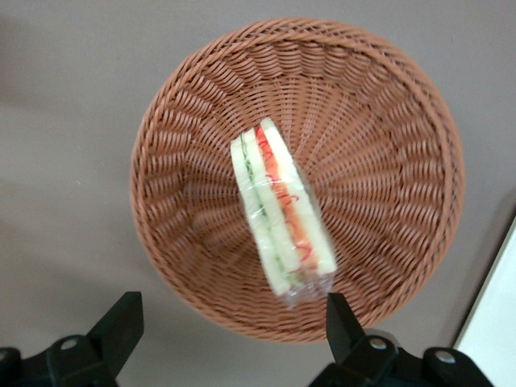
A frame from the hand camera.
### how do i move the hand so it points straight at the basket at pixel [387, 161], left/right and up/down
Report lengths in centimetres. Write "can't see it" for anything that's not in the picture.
Right 13.6 cm, up 6.3 cm.

